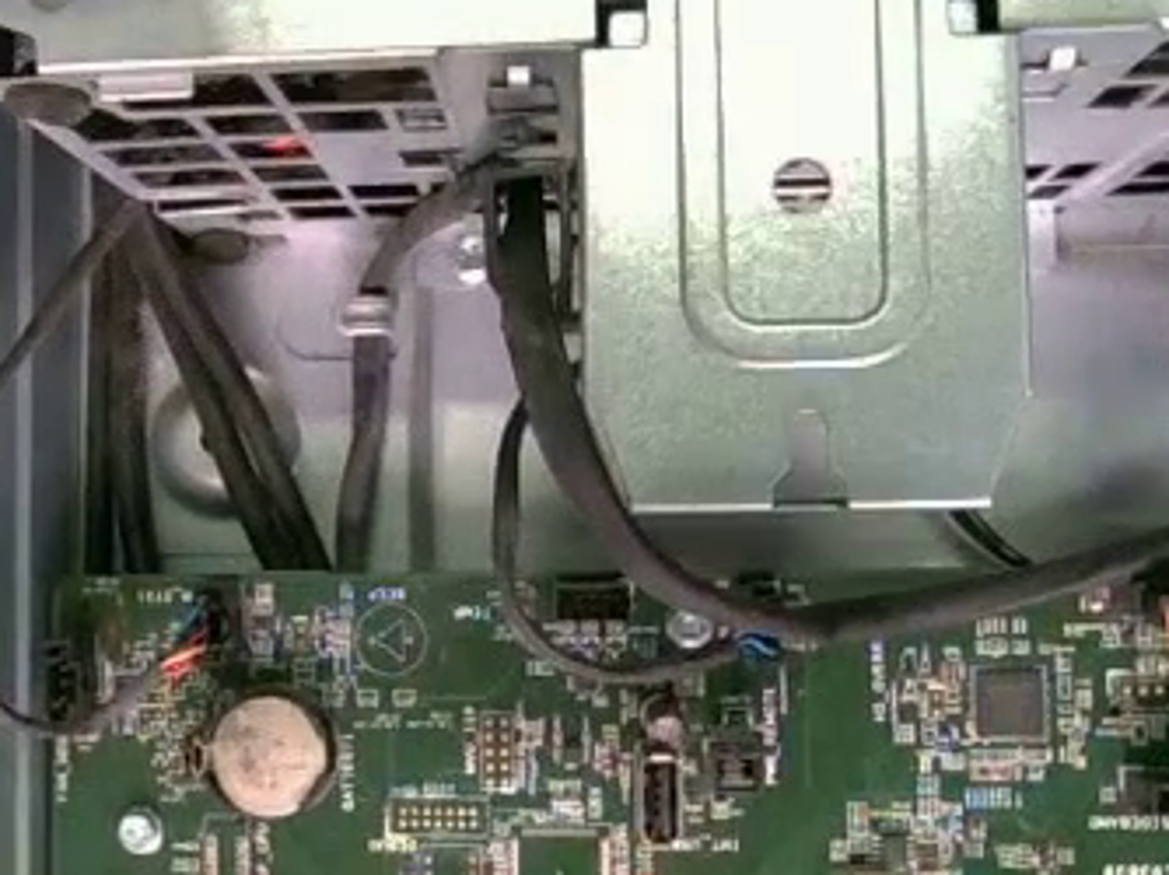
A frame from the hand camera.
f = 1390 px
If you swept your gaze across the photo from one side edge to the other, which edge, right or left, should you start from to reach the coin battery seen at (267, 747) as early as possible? left
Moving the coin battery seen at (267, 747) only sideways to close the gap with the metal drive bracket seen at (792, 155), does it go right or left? right
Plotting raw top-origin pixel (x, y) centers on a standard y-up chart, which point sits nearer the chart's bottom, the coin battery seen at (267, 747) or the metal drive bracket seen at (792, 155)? the metal drive bracket
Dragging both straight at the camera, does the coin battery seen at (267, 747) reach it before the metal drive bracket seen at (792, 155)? no
